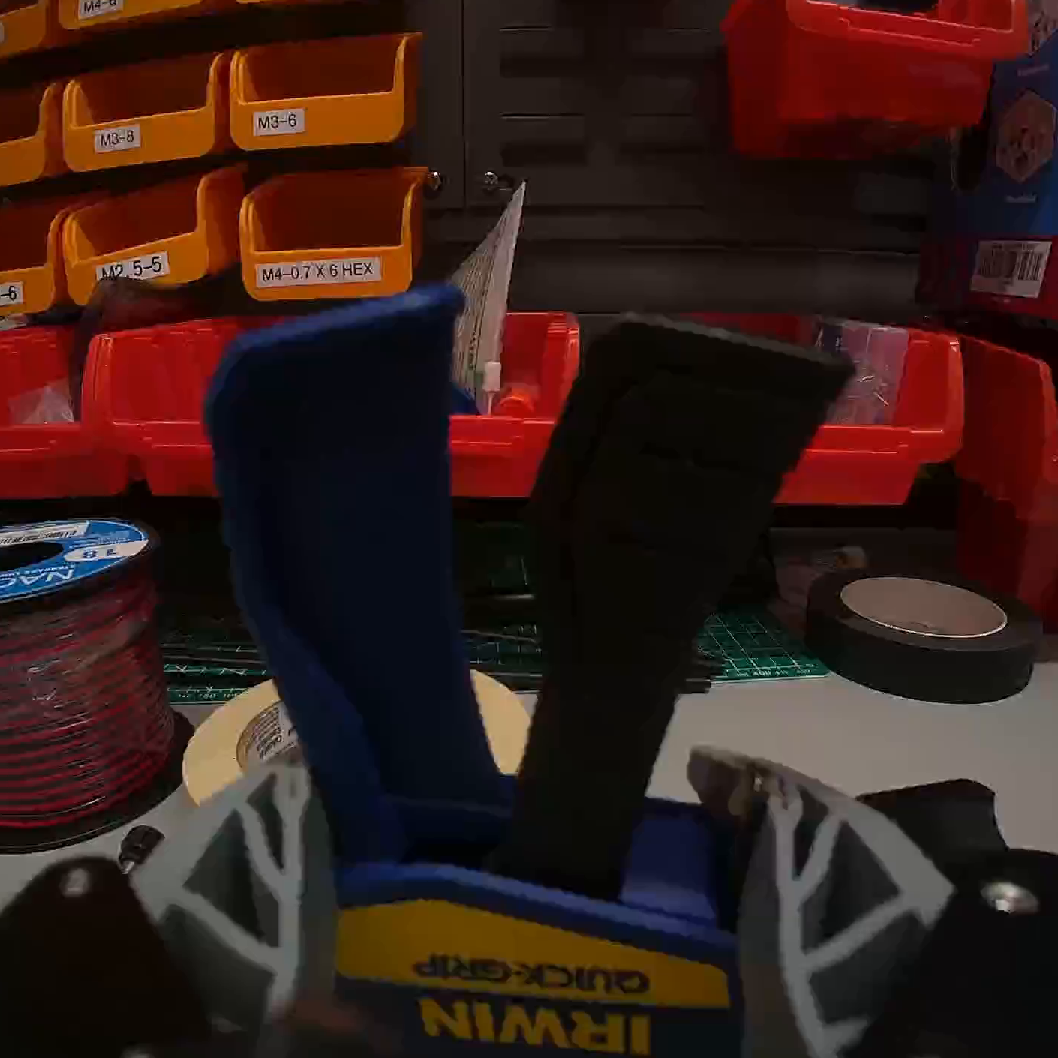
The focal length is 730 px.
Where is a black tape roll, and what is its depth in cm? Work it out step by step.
Position in the image: (904, 635)
Endpoints: (806, 620), (1035, 655)
Size in the image = √((1035 − 806)² + (655 − 620)²) = 232 px
Physical size ≈ 10.2 cm
Distance = focal length × physical size / size in the image = 730 × 10.2 / 232 = 32.1 cm
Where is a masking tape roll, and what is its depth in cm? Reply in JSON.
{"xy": [250, 728], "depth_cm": 24.7}
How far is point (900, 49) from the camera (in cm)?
25.9
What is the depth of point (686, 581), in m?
0.091
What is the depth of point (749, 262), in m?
0.443
